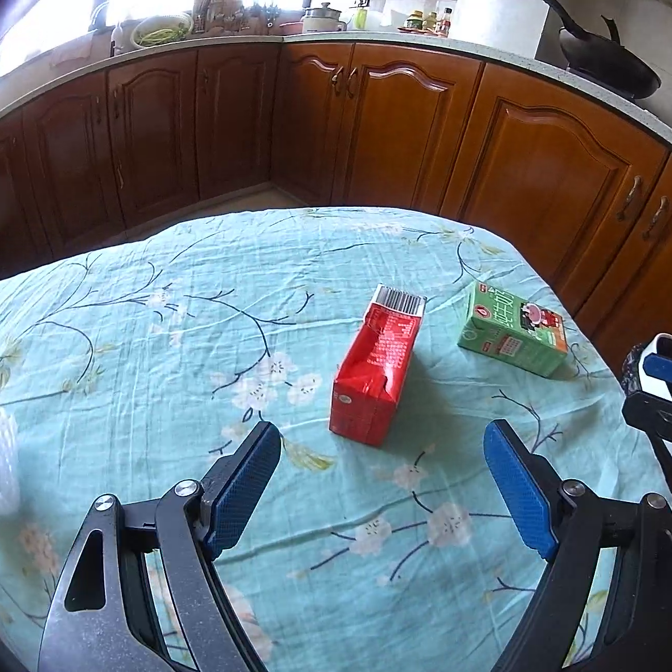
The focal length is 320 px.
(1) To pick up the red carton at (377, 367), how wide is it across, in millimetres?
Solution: 30 mm
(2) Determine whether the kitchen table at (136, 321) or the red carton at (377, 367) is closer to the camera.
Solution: the red carton
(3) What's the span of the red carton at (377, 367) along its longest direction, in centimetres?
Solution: 9.0 cm
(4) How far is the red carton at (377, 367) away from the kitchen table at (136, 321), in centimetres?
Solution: 18.3 cm
